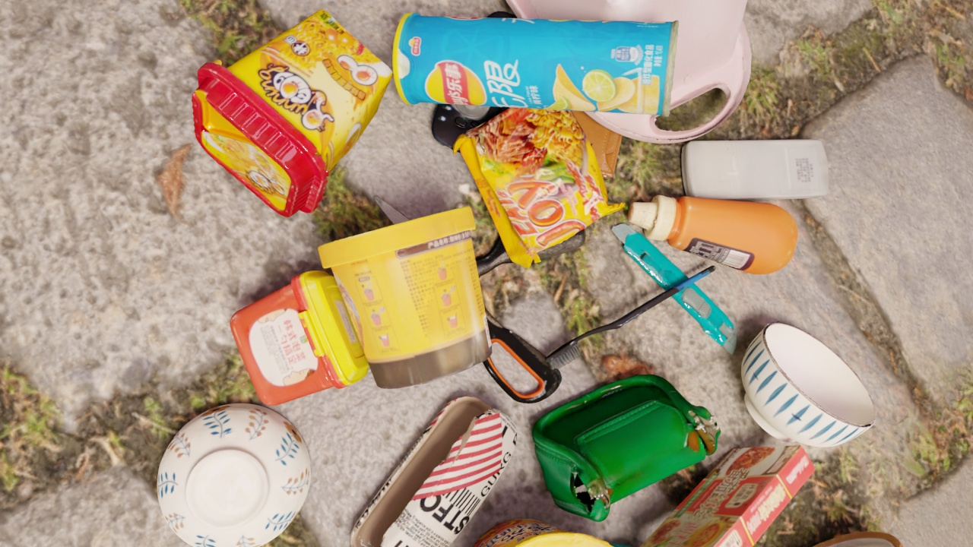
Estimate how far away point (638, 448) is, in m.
0.531
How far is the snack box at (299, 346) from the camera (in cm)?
53.4
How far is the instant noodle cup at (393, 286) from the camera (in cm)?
52.9
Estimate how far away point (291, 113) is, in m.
0.486
